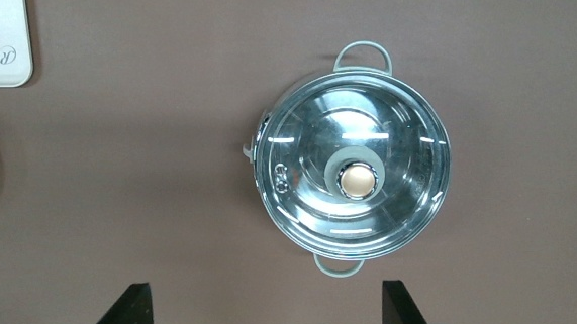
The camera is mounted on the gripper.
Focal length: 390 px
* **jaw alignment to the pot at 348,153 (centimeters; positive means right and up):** (+7.7, +1.7)
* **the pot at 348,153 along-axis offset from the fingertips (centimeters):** 29.2
